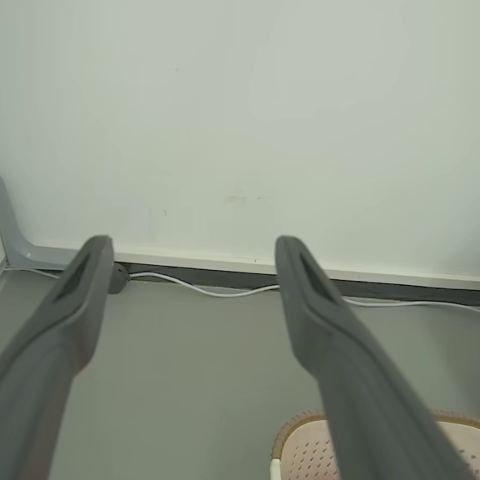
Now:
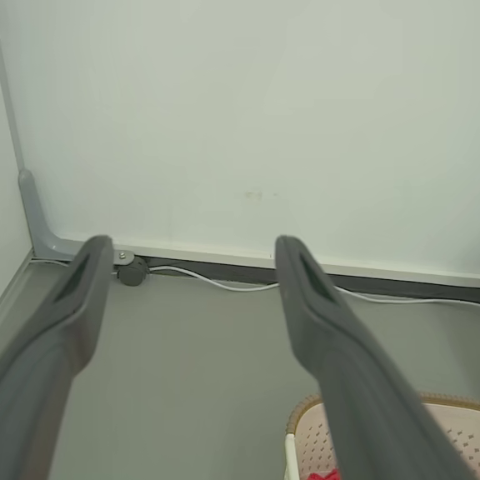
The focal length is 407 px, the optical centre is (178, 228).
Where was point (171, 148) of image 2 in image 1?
[150, 151]
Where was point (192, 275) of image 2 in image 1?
[174, 281]
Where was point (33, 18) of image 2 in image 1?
[0, 14]
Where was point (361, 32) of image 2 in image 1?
[347, 28]
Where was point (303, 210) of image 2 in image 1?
[288, 213]
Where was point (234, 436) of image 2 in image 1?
[218, 452]
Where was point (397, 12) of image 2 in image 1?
[384, 8]
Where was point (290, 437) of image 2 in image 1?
[275, 462]
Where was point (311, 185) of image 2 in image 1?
[296, 188]
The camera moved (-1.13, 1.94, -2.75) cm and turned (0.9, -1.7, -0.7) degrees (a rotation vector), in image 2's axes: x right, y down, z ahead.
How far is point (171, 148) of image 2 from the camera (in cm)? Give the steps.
Match in image 1: (150, 151)
Lens distortion: small
Corrected for the turn = (150, 151) rotated by (-0.9, 1.7, 0.7) degrees = (163, 157)
Parallax in y = 157 − 148 = 9 px, too small to triangulate
Depth ≈ 65.2 cm
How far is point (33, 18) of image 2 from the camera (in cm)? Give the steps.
Match in image 1: (0, 14)
Lens distortion: too large to triangulate
Depth ≈ 55.7 cm
